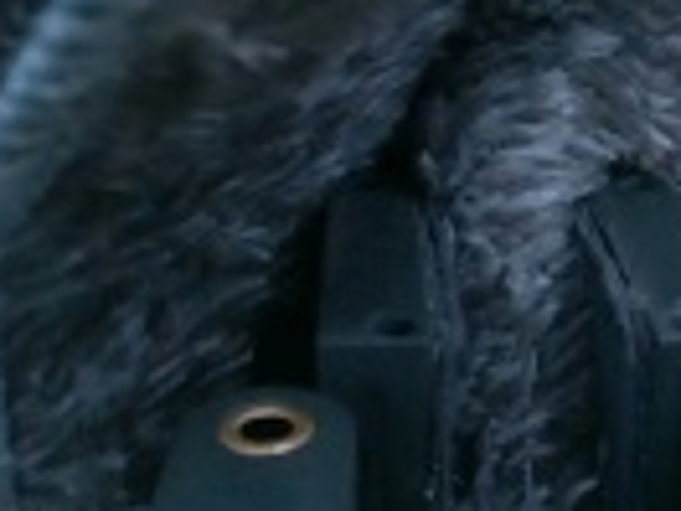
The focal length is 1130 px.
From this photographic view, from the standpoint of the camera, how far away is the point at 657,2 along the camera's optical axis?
0.290ft

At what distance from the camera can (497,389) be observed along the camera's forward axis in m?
0.090

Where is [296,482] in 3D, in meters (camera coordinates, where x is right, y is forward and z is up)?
(-0.002, 0.065, -0.013)

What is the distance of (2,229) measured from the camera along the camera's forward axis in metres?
0.072

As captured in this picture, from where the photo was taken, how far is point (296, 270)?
9.3 cm

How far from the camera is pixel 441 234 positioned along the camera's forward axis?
0.092 meters

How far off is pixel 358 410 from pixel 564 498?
0.88 inches

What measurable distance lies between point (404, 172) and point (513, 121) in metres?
0.010

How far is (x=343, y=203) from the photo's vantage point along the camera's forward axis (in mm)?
91

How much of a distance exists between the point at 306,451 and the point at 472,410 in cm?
2.6

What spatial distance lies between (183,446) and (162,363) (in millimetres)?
21

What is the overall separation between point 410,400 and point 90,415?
0.027 meters

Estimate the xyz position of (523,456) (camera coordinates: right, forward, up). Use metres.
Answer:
(0.014, 0.089, -0.016)

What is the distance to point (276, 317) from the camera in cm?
9.3

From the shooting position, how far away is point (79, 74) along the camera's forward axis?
64 mm

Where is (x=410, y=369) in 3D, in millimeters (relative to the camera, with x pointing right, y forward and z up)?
(5, 74, -7)

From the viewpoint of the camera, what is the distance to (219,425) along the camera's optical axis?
0.070 metres
